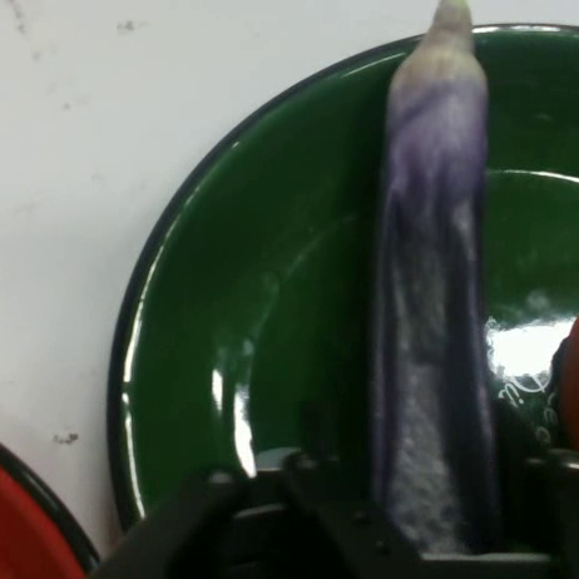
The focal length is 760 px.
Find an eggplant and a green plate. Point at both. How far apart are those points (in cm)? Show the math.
Eggplant: pixel (434, 184), depth ≈ 20.5 cm
Green plate: pixel (242, 332), depth ≈ 23.6 cm
Difference across the image ≈ 6.7 cm
Depth difference = 23.6 - 20.5 = 3.1 cm
Straight-line distance = sqrt(difference across the image^2 + depth difference^2) = sqrt(6.7^2 + 3.1^2) = 7.4 cm
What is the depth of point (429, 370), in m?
0.191
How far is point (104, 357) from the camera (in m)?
0.245
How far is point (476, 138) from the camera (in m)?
0.208
